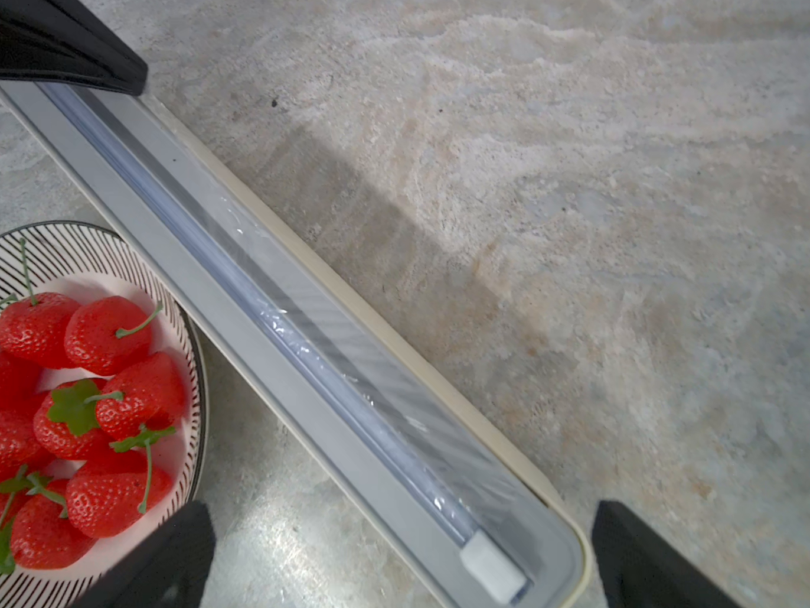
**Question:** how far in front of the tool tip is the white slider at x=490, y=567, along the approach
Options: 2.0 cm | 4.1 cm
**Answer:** 2.0 cm

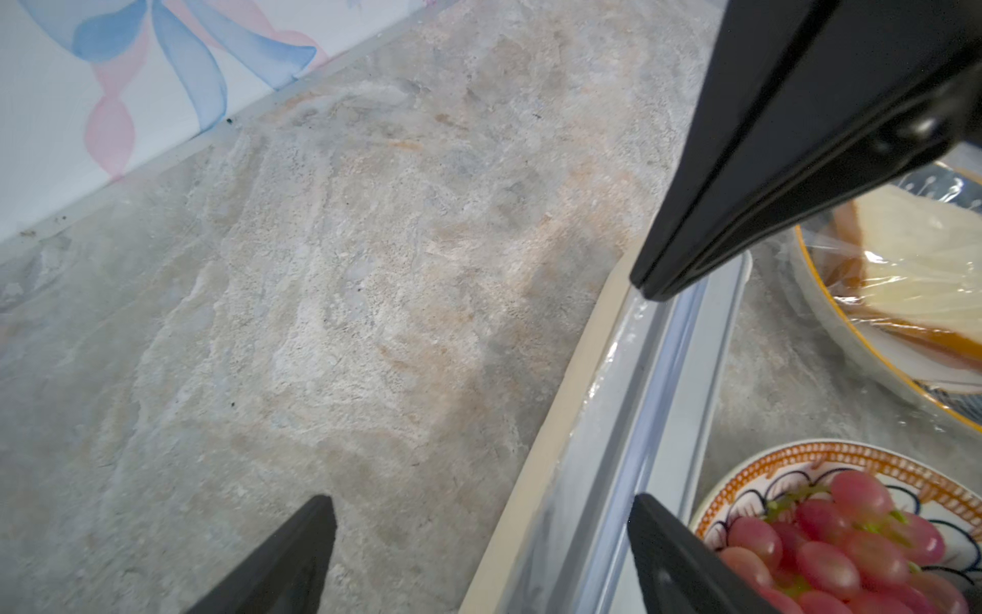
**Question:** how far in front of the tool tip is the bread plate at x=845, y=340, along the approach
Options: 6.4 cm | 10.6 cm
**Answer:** 10.6 cm

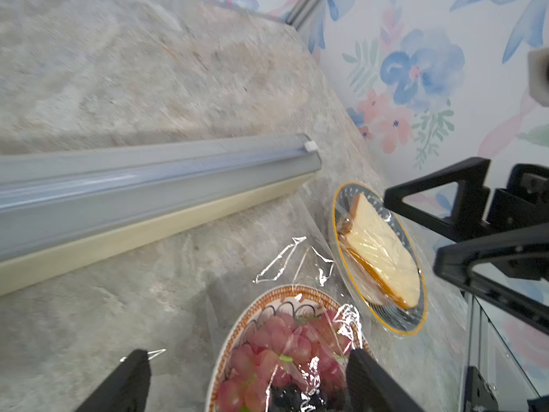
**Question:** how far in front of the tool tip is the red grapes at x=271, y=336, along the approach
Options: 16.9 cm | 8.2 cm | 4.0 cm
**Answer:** 8.2 cm

